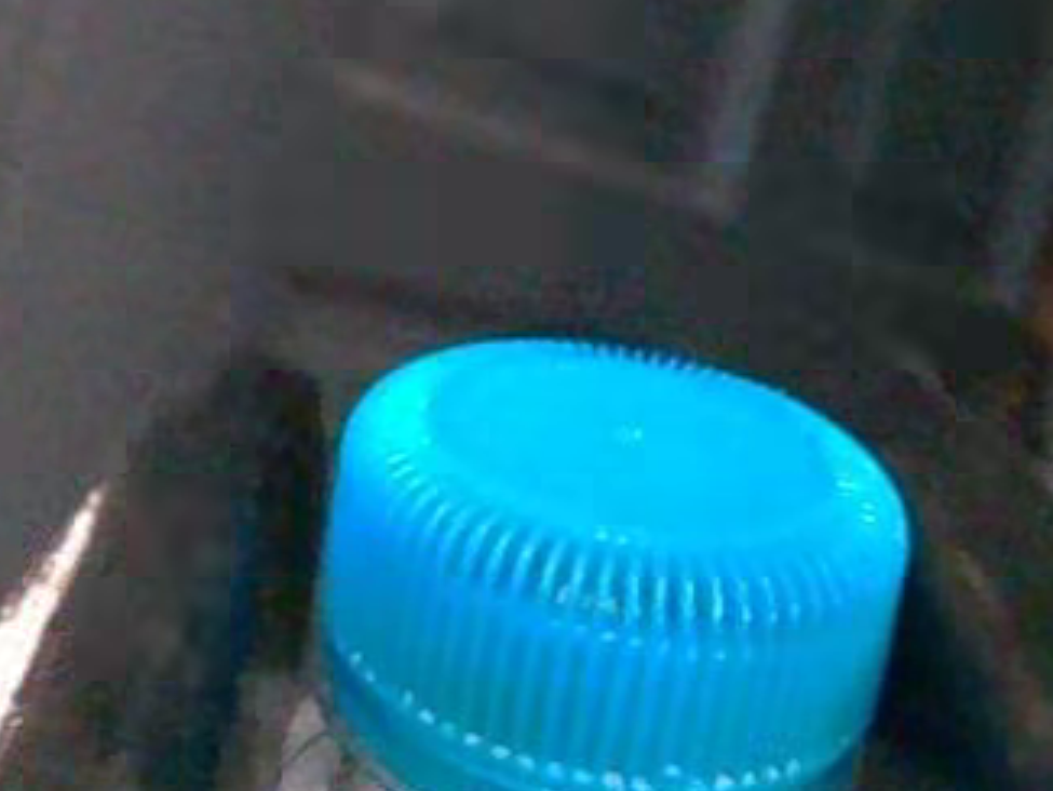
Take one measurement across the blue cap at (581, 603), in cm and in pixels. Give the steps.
True size ≈ 2.9 cm
Endpoints: (325, 563), (885, 652)
Size in pixels = √((885 − 325)² + (652 − 563)²) = 567 px
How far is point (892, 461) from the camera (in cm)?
7.4
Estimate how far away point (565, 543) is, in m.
0.062
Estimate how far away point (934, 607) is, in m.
0.066
